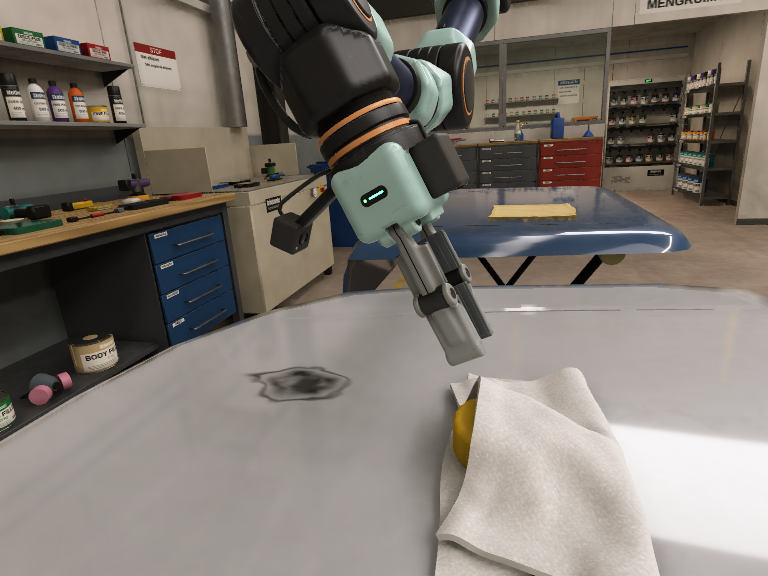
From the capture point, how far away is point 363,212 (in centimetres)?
29.8

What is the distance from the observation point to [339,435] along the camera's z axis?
0.402 metres

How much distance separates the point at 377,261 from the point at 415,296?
1358 millimetres

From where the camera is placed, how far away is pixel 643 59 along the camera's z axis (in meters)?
8.066

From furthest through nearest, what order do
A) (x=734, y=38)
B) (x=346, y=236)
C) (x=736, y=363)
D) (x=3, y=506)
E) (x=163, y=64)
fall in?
(x=734, y=38) → (x=346, y=236) → (x=163, y=64) → (x=736, y=363) → (x=3, y=506)

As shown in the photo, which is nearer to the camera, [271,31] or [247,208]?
[271,31]

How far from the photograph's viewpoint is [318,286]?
3.952 meters

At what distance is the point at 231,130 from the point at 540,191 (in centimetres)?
287.3

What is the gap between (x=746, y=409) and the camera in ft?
1.318

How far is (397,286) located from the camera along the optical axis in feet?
12.506

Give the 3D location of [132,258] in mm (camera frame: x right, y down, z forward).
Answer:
(-1194, -140, 2264)

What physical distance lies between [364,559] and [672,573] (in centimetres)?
17.0

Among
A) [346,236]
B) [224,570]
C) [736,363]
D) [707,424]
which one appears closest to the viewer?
[224,570]

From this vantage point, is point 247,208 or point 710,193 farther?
point 710,193

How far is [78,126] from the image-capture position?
93.94 inches

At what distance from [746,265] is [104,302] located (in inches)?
176.81

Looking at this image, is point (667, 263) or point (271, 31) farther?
point (667, 263)

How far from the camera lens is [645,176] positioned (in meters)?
8.345

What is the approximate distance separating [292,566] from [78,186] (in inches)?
116.74

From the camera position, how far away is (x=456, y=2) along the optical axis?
696 millimetres

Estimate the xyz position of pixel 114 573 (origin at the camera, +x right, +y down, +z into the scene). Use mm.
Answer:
(-160, 169, 283)

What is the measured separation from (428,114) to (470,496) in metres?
0.353

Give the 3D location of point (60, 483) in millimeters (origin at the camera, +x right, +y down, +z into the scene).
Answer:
(-248, 150, 365)
